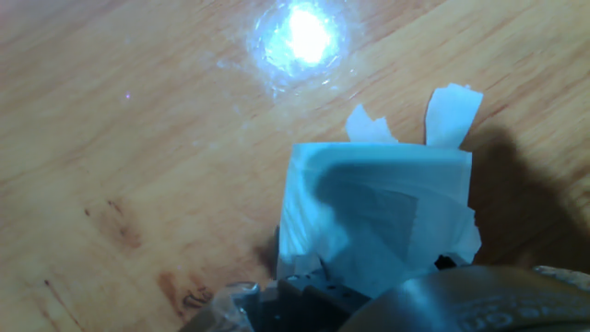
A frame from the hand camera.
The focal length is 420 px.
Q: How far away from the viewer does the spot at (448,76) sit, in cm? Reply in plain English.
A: 28.9 cm.
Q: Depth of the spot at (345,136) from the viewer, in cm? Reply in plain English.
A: Its depth is about 29.8 cm.
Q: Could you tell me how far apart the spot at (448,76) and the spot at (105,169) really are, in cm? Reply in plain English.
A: Around 25.3 cm.
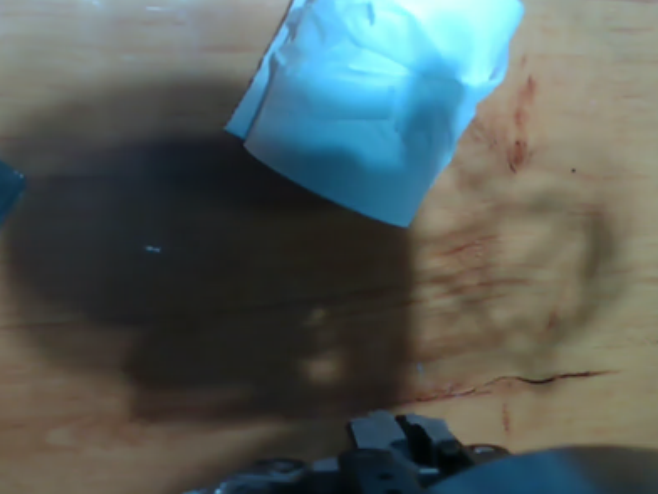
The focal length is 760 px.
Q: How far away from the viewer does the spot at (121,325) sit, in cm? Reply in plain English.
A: 41.0 cm.
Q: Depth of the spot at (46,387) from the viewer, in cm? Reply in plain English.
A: Its depth is about 41.2 cm.
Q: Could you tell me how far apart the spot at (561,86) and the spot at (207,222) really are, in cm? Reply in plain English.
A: Around 20.4 cm.
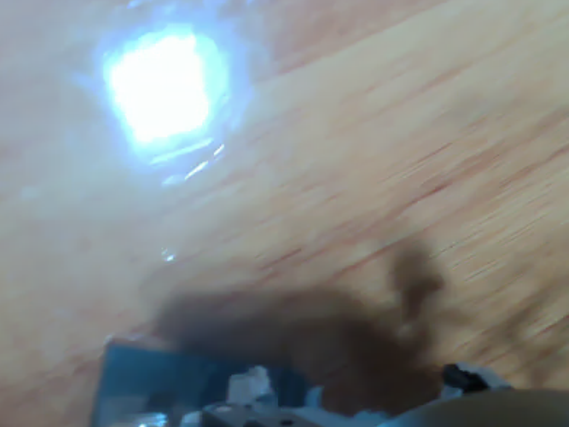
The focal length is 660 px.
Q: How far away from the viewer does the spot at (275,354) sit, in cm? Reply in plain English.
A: 33.5 cm.
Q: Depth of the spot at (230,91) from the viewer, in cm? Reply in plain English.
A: Its depth is about 32.5 cm.
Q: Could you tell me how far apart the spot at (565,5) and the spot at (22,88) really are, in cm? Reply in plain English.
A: Around 27.2 cm.
